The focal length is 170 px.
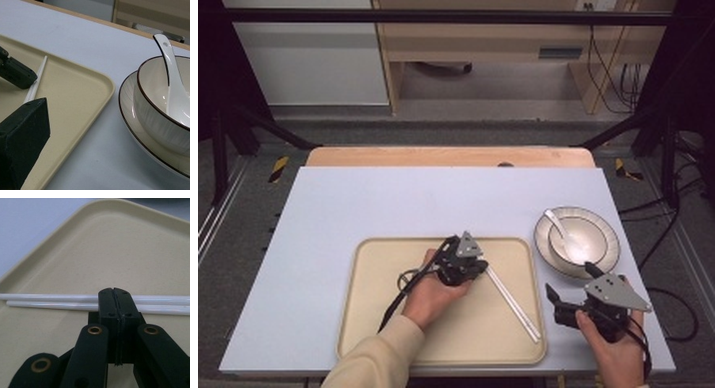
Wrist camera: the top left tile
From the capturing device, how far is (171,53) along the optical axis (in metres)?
0.186

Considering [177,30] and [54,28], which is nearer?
[54,28]

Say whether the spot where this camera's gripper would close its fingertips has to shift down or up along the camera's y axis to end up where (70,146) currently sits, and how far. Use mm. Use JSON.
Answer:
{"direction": "down", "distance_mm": 42}

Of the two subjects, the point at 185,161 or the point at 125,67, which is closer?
the point at 185,161

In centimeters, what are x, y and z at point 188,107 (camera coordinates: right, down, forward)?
(10.0, 1.4, 17.7)

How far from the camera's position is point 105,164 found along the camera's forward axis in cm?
16.5

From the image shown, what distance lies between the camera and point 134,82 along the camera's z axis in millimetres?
219

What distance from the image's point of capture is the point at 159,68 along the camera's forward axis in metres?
0.190

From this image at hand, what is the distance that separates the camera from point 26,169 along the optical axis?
2.83 inches

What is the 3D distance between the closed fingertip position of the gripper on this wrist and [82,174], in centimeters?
8.5

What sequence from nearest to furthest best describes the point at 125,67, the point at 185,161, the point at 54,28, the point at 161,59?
the point at 185,161 < the point at 161,59 < the point at 125,67 < the point at 54,28

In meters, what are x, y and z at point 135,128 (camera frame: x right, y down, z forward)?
(0.040, 0.034, 0.170)

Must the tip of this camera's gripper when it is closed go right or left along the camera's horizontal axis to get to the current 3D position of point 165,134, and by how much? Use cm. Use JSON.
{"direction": "right", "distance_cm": 3.8}

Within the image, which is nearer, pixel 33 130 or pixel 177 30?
pixel 33 130

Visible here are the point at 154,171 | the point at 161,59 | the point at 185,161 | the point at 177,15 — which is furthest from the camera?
the point at 177,15

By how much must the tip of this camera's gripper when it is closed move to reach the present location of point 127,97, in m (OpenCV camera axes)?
(0.021, -0.003, 0.085)

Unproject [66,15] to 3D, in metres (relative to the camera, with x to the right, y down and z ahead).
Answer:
(-0.078, -0.223, 0.485)

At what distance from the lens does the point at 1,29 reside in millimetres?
376

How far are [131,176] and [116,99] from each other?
0.105 meters

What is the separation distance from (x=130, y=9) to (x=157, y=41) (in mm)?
1322

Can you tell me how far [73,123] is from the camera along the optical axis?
0.640 ft

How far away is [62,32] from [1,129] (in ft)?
1.200

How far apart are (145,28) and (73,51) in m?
1.222

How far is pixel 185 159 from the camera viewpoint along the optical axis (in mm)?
138

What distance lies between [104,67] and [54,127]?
145mm

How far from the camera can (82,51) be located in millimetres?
333

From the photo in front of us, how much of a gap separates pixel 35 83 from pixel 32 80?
1.6 cm
